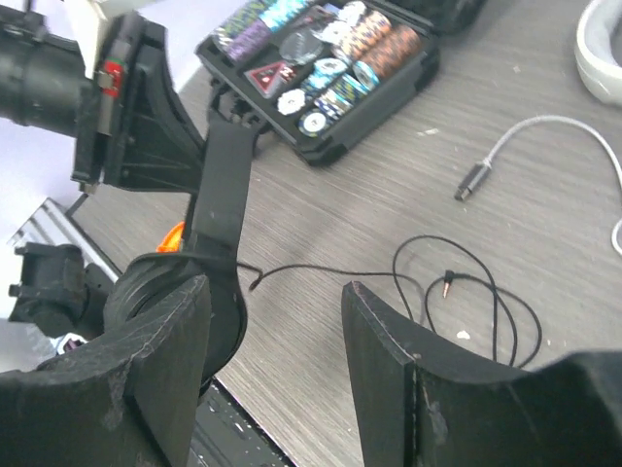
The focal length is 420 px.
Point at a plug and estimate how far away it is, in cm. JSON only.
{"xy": [477, 174], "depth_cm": 43.7}
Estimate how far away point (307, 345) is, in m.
0.440
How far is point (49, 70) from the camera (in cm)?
23.3
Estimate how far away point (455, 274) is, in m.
0.410
